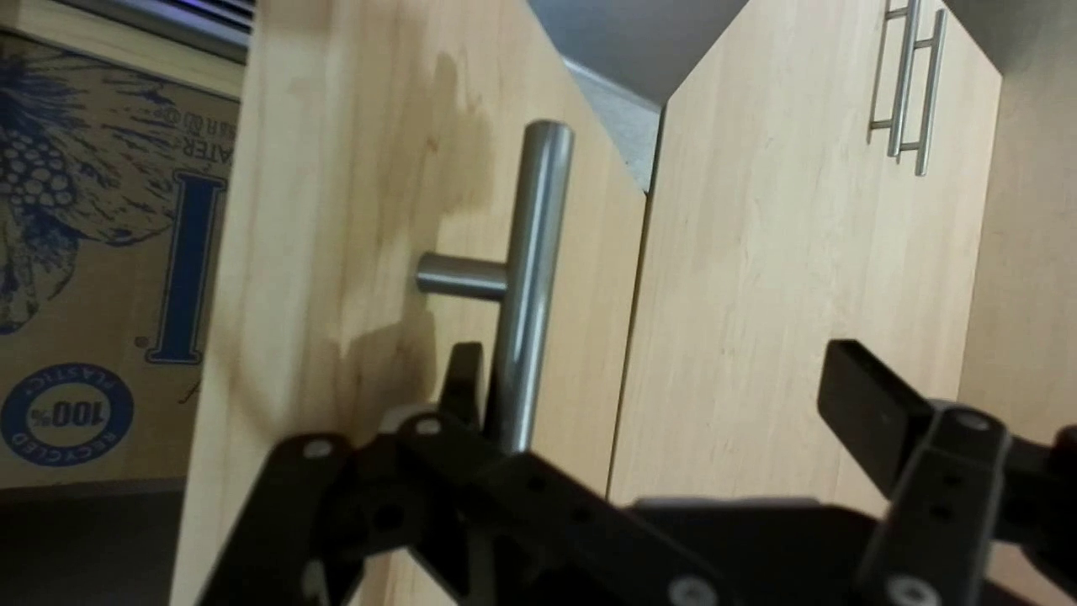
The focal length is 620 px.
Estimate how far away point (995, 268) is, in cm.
91.7
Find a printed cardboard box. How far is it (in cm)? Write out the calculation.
Location: (100, 210)
Opposite edges: (119, 66), (119, 481)
Size in the image = 481 - 66 = 415 px
True size ≈ 17.7 cm
Depth = focal length × true size / size in the image = 620 × 17.7 / 415 = 26.4 cm
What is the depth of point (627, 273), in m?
0.43
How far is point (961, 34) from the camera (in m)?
0.80
